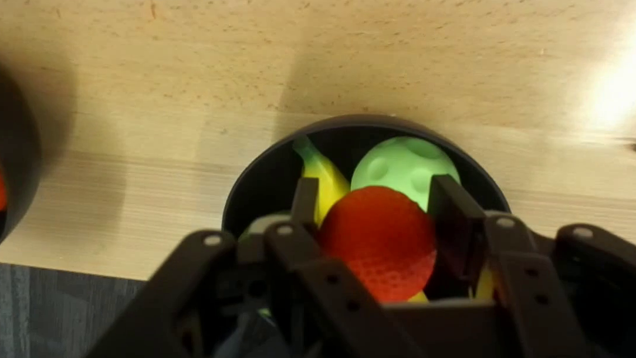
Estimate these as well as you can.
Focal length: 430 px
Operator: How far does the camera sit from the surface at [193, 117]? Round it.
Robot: about 0.31 m
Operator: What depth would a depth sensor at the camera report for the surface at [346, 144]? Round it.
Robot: about 0.29 m
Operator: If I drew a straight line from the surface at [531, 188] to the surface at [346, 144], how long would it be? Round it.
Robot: about 0.13 m
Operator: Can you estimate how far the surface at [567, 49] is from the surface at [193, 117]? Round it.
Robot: about 0.24 m
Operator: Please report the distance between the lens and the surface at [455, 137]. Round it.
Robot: about 0.28 m
